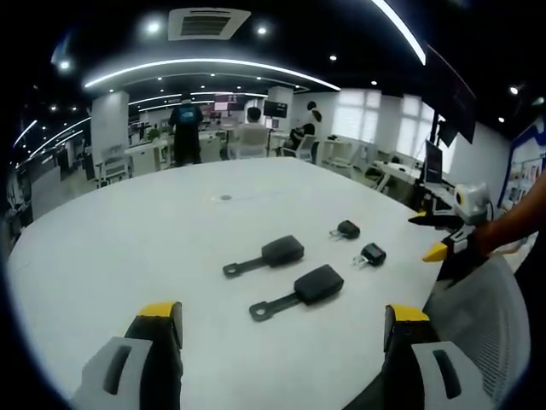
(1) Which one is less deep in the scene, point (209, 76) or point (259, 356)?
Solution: Point (259, 356)
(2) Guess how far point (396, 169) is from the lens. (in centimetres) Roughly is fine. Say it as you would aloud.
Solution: One hundred eighty-two centimetres
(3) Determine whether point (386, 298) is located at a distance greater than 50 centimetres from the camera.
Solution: Nope
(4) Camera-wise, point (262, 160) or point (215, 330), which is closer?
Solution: Point (215, 330)
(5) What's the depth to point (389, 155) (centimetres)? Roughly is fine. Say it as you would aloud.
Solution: Three hundred eighty-four centimetres
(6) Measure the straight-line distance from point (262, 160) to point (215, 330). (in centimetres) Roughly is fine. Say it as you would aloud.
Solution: One hundred twenty-six centimetres
